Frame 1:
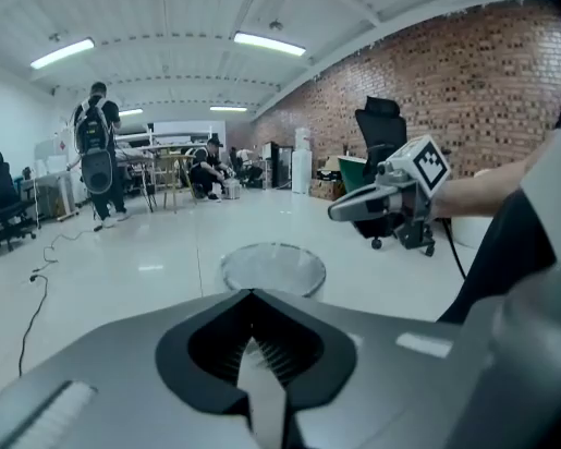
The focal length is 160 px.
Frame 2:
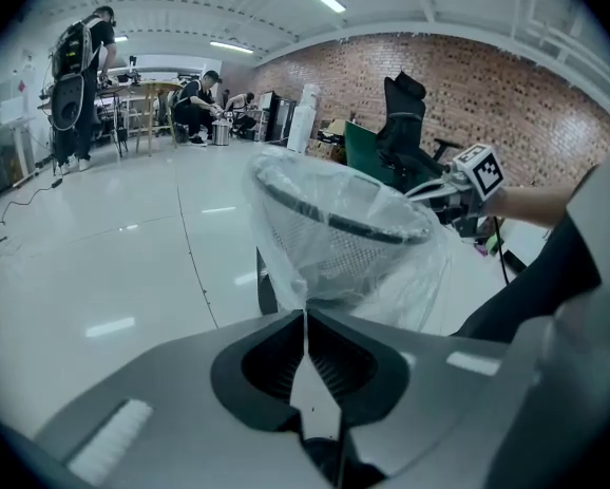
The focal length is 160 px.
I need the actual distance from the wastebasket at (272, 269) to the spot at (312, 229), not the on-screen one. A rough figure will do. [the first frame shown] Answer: 1.0 m.
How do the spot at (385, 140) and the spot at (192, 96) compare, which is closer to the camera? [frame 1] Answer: The spot at (385, 140).
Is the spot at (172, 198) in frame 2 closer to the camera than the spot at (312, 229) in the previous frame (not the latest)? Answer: Yes.
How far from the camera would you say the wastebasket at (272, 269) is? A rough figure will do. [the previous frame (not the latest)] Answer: 0.4 m.
